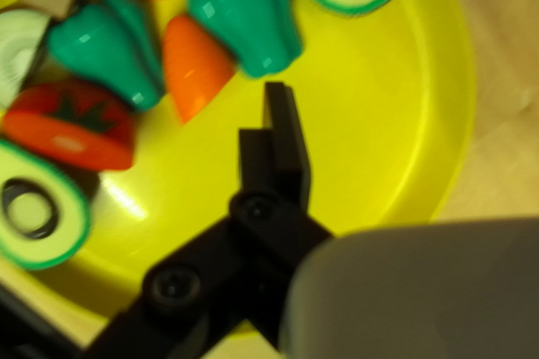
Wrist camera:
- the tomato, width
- 52 mm.
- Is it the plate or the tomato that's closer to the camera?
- The tomato.
